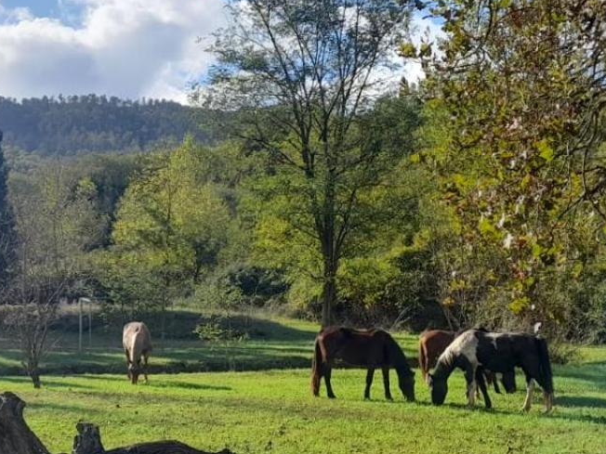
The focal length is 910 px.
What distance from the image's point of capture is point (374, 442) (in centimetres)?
1414

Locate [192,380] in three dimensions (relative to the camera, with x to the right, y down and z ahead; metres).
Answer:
(-3.23, 4.53, 27.01)

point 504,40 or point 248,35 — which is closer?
point 504,40

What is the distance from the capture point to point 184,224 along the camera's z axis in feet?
168

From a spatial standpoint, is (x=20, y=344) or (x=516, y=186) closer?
(x=516, y=186)

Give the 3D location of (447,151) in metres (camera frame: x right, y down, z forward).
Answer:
(1.09, -0.57, 6.86)

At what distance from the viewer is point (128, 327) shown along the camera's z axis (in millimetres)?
26602

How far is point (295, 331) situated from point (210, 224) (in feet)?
35.4

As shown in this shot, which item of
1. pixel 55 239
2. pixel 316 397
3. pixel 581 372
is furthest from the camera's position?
pixel 55 239

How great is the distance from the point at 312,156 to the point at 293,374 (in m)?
8.83

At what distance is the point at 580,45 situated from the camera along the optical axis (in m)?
6.69

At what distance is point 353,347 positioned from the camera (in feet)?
68.6

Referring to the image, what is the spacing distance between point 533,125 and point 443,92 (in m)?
1.00

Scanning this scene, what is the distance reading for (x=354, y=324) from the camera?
4056 centimetres

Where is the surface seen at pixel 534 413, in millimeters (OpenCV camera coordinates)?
(4583, 3690, 17863)

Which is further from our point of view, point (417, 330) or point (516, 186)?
point (417, 330)

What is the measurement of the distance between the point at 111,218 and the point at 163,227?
39.4 feet

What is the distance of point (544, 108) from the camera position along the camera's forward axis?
6228mm

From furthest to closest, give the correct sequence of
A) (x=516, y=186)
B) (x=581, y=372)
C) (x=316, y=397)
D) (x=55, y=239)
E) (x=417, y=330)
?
(x=417, y=330) > (x=55, y=239) > (x=581, y=372) > (x=316, y=397) > (x=516, y=186)

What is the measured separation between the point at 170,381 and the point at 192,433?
11814 mm

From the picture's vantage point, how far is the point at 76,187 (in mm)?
65609

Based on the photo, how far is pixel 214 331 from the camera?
32.4 m

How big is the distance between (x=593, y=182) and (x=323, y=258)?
27.5 metres
